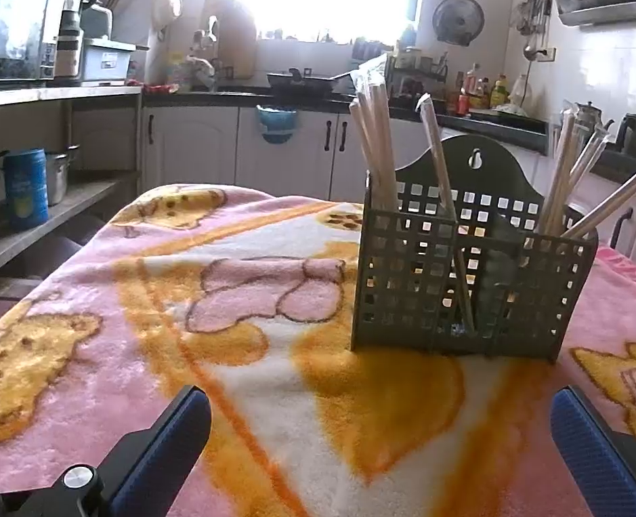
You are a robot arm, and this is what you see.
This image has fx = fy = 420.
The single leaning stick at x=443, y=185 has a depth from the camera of 12 inches.
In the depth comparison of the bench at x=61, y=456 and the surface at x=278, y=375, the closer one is the bench at x=61, y=456.
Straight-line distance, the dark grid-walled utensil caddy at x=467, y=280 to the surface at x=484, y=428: 4 inches.
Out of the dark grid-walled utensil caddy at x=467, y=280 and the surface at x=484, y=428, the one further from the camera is the dark grid-walled utensil caddy at x=467, y=280.
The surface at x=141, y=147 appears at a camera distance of 64 inches.
